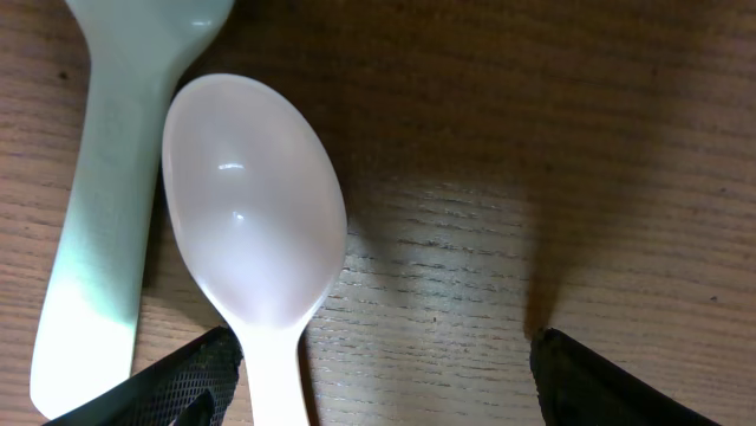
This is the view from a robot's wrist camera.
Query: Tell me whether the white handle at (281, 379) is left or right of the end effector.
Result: left
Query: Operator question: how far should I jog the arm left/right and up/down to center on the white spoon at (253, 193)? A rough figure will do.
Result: left: 1 in and up: 2 in
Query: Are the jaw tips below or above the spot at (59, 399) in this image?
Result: above
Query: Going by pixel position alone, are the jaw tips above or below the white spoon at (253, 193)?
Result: below
